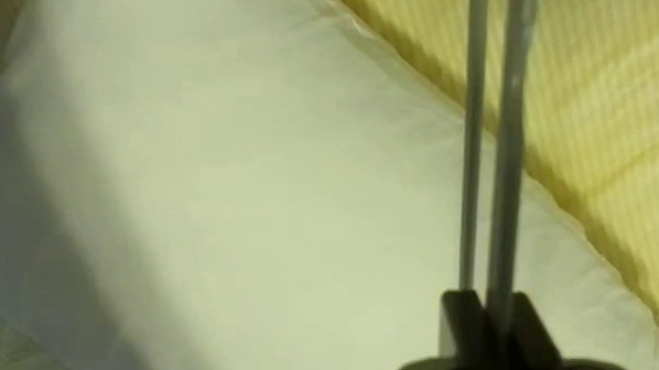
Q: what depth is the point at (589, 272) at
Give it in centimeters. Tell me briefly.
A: Somewhere near 57.3 cm.
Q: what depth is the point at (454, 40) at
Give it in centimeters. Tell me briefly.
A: Somewhere near 60.7 cm.
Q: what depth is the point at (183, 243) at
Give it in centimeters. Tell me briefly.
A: Somewhere near 51.5 cm.
